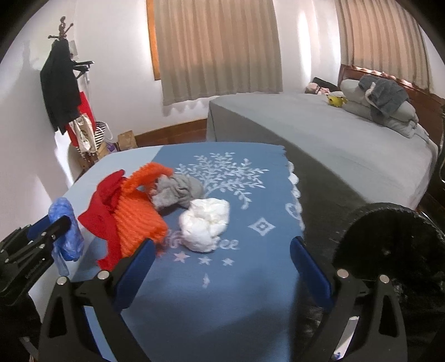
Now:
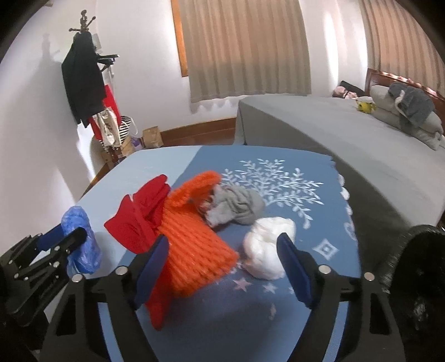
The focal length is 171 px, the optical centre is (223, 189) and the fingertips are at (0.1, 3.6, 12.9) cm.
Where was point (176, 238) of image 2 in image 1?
[125, 216]
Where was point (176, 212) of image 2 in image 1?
[129, 198]
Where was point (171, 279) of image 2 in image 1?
[119, 247]
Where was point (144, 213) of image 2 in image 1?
[103, 198]
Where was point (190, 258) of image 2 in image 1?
[132, 229]
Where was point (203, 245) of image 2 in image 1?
[143, 220]
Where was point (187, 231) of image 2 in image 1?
[134, 211]
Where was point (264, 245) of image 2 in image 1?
[194, 220]
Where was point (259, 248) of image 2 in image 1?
[190, 222]
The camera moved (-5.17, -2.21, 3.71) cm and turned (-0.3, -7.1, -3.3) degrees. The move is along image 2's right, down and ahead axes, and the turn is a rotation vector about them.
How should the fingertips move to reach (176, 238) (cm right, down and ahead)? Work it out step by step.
Match in image 1: (125, 216)
Lens distortion: noticeable, but triangulation still works here
Without the rotation = (125, 216) rotated by (0.3, 7.1, 3.3) degrees = (150, 209)
Shift in y = 209 - 238 = -29 px
Pixels from centre = 209 - 189 = 20 px
Depth = (focal length * move down - pixels from centre * move ahead) / shift = (171 * (-2.21) - 20 * 3.71) / (-29) = (-377.91 - 74.2) / (-29) = -452.11 / (-29) = 15.6 cm
Right of the camera ~ -4.5 cm
Down from the camera ~ 4.7 cm
Offset = (right, down, depth) - fingertips = (-4.5, 4.7, 15.6) - (0.1, 3.6, 12.9) = (-4.6, 1.1, 2.7) cm
Would closing now pinch that exact spot? no
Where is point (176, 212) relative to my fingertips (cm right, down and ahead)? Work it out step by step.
Match in image 1: (129, 198)
Lens distortion: too large to triangulate
Estimated depth ~ 19.1 cm
Right of the camera ~ -5.4 cm
Down from the camera ~ 2.6 cm
Offset = (right, down, depth) - fingertips = (-5.4, 2.6, 19.1) - (0.1, 3.6, 12.9) = (-5.5, -1.0, 6.2) cm
Would closing now pinch that exact spot? no
